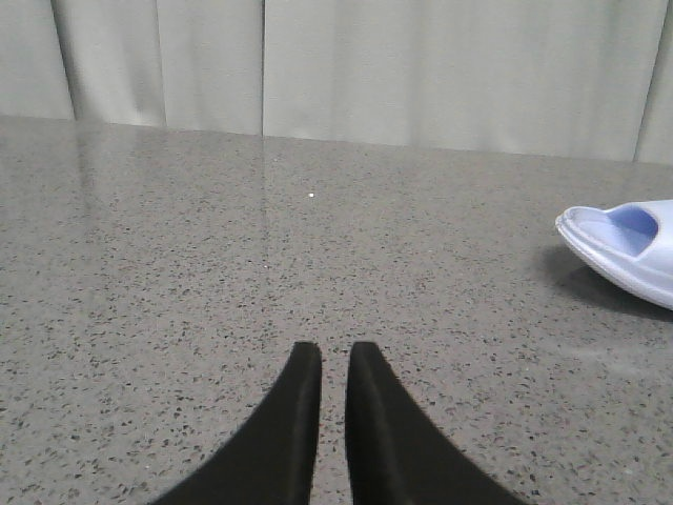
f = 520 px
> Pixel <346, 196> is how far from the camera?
45.5 cm
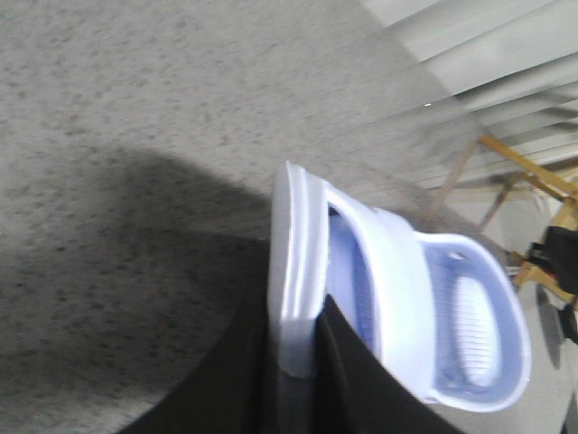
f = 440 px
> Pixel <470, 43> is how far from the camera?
62.7 cm
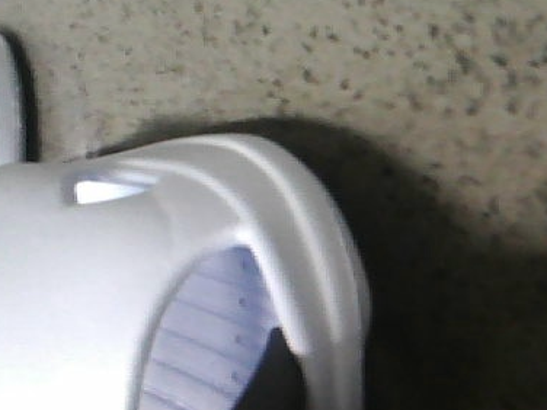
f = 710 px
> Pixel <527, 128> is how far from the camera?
11.1 cm
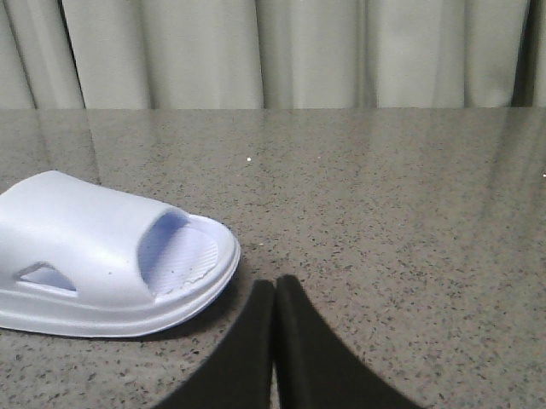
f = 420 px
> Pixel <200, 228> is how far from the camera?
26.7 cm
